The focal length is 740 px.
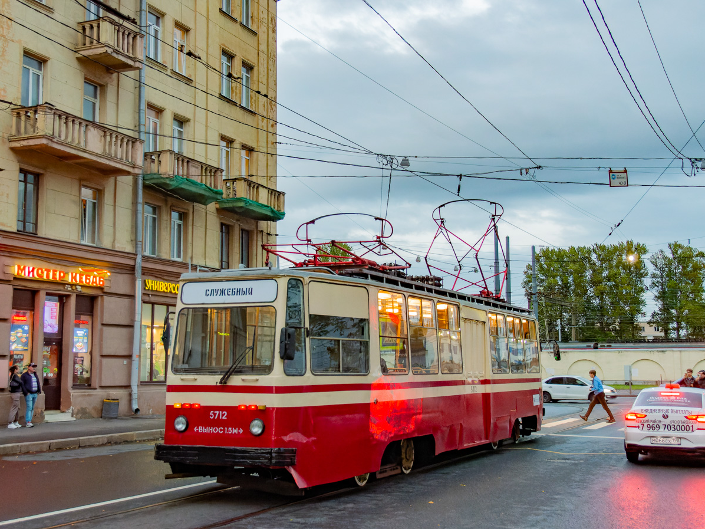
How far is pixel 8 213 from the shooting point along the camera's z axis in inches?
751

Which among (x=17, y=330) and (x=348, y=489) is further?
(x=17, y=330)

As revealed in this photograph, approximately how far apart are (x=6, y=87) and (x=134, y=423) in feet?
31.4

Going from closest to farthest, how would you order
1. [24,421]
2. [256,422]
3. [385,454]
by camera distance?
[256,422] < [385,454] < [24,421]

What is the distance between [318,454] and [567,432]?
1309 cm

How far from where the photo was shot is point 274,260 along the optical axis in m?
32.5

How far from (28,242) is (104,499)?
11.9 m

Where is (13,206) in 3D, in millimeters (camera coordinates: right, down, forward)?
(-8803, -1517, 19191)

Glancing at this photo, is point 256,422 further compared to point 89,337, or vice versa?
point 89,337

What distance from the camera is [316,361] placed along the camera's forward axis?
9374 millimetres

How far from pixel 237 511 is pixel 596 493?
500 cm

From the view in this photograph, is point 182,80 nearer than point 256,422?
No

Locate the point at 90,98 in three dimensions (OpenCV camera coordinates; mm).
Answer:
(-7919, -5023, 22318)

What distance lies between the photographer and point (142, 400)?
23510 millimetres

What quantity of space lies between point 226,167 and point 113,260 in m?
7.22

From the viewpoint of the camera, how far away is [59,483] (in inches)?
434

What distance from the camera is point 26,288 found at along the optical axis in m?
19.7

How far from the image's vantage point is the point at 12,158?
19.3 meters

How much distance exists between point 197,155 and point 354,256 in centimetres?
1673

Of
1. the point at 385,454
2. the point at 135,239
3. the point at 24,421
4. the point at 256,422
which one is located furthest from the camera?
the point at 135,239

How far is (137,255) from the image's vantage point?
23.1 m

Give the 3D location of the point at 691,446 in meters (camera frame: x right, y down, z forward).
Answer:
(5.91, 3.17, 12.89)

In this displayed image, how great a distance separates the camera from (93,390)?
71.2 feet
